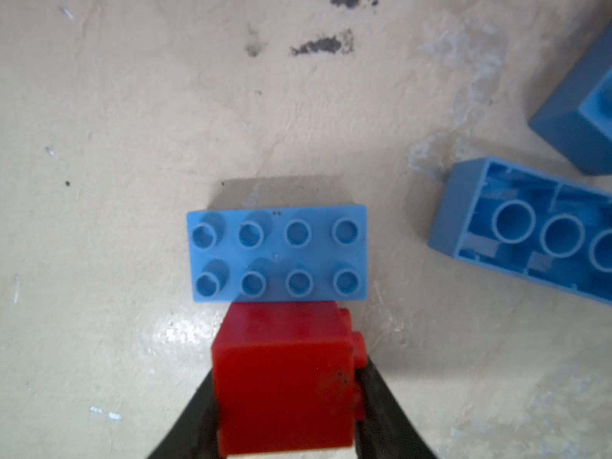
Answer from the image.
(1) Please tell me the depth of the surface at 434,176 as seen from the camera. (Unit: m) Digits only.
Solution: 0.106
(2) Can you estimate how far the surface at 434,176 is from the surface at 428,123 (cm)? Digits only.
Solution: 2.0
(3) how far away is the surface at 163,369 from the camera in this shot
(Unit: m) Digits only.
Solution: 0.117
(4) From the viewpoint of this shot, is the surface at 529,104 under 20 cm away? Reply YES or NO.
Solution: YES
